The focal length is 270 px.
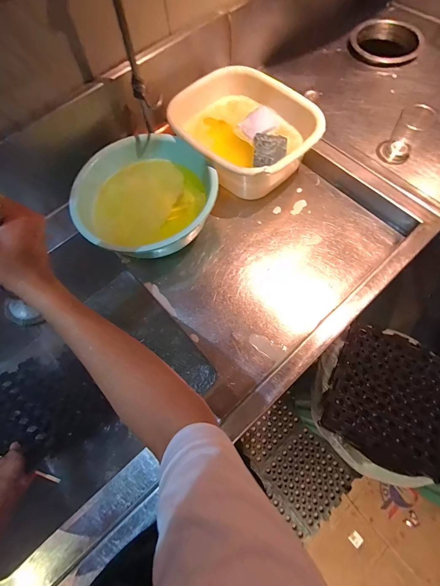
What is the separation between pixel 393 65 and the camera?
829 mm

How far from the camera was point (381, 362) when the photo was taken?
752 mm

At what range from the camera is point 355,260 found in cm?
63.2

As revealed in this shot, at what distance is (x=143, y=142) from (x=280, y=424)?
1.213 m

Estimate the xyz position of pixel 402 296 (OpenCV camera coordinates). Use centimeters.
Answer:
(95.5, 1.9, 143.5)

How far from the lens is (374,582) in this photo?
1059 mm

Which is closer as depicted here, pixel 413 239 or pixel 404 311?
pixel 413 239

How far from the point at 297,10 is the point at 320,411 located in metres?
1.139

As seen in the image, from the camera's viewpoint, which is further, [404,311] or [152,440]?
[404,311]

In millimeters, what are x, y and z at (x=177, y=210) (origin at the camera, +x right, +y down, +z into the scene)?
(-102, -200, 664)

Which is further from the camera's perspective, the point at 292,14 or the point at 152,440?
the point at 292,14

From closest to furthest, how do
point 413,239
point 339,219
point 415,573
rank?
point 413,239
point 339,219
point 415,573

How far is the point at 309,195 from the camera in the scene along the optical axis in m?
0.701

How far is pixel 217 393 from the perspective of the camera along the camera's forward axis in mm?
555

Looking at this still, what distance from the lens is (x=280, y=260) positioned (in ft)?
2.123

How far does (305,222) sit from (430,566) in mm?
1424

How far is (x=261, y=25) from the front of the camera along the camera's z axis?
76.1 cm

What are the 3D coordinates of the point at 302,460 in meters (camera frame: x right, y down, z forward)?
(0.357, 0.729, 1.191)

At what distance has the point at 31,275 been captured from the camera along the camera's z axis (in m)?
0.306

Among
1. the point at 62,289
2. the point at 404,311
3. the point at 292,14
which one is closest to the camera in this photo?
the point at 62,289

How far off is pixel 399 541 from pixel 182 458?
4.675ft

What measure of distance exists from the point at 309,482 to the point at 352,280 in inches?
39.29

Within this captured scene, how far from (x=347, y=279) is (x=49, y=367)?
83.4 cm
